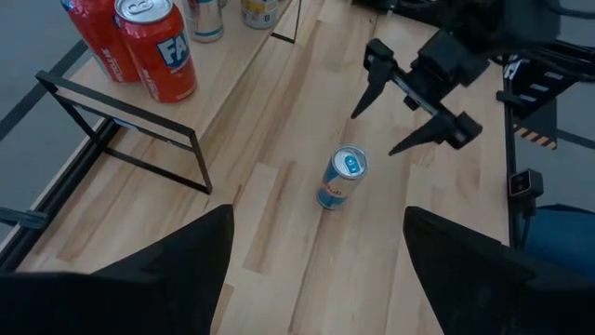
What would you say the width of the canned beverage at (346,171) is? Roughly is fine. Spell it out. forty-eight millimetres
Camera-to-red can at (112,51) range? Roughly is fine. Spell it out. three hundred forty-two millimetres
